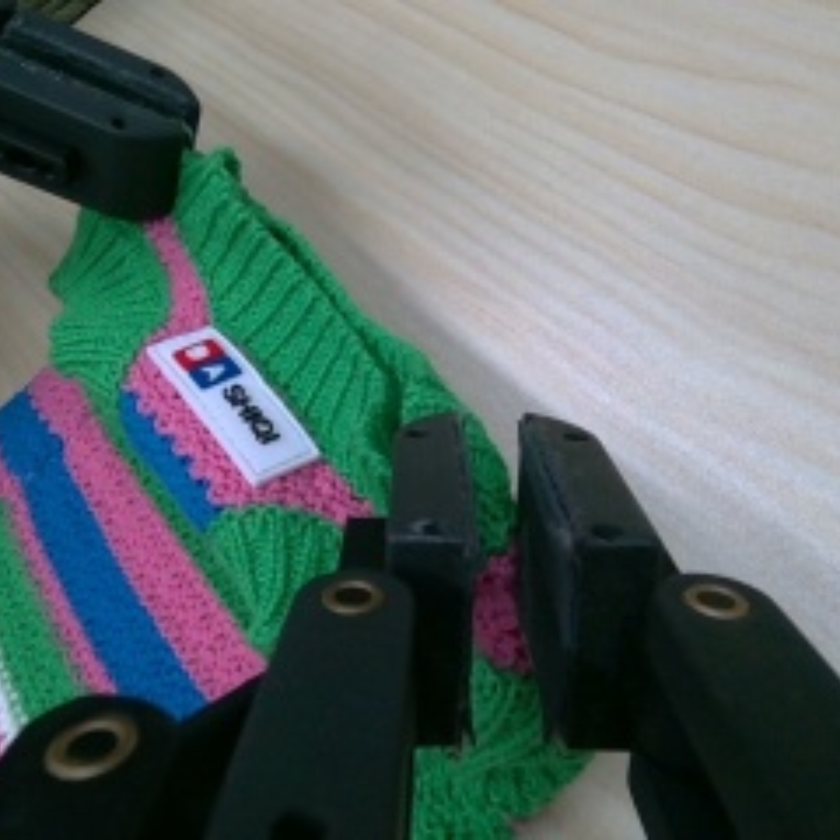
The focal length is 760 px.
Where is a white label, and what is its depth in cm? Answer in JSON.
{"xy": [236, 404], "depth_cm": 12.6}
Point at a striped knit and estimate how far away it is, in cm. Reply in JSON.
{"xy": [82, 565], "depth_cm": 16.3}
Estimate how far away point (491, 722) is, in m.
0.095
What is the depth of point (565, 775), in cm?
9.8
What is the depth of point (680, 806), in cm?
6.1
